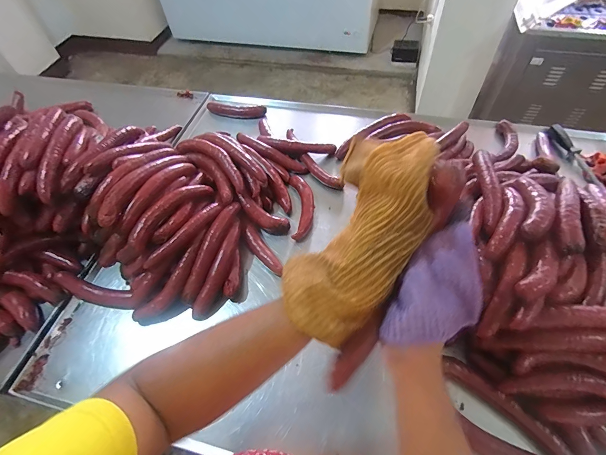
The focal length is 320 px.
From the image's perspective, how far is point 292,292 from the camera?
0.360m

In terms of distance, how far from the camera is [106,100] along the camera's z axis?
4.131 ft

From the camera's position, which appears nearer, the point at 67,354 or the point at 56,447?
the point at 56,447

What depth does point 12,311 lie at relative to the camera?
743 millimetres

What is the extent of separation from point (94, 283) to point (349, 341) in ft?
2.478

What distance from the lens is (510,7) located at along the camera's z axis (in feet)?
4.725

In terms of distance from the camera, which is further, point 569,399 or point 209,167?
point 209,167

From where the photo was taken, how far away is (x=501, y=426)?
2.011 feet

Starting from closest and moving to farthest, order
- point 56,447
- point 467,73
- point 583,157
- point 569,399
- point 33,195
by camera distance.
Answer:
1. point 56,447
2. point 569,399
3. point 33,195
4. point 583,157
5. point 467,73

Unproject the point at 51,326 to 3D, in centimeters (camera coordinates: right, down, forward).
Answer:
(-58.1, 22.8, 75.9)

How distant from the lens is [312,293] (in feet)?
1.158

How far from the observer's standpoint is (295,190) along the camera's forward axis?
96.7cm

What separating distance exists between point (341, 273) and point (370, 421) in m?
0.446

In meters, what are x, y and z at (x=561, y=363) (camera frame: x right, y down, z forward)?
(0.455, 0.239, 0.559)

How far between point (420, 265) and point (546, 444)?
0.538 meters

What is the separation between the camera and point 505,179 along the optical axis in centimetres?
74.6

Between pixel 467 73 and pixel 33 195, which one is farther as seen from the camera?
pixel 467 73

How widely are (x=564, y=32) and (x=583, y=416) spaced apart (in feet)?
5.117

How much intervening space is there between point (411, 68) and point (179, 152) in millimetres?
2212

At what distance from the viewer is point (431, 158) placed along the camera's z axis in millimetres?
308

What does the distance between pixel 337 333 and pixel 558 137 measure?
1067 millimetres

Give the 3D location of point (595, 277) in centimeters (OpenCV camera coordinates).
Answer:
(54.9, 9.3, 59.2)

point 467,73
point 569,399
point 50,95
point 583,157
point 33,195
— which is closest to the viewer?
point 569,399
